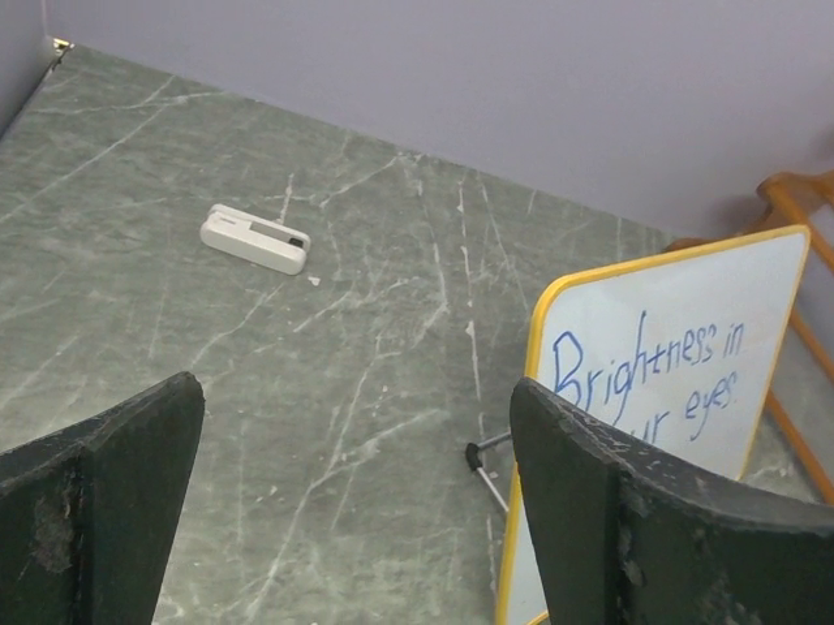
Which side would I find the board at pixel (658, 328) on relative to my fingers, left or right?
The board at pixel (658, 328)? right.
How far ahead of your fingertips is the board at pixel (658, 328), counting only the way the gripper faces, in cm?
About 16.8 centimeters.
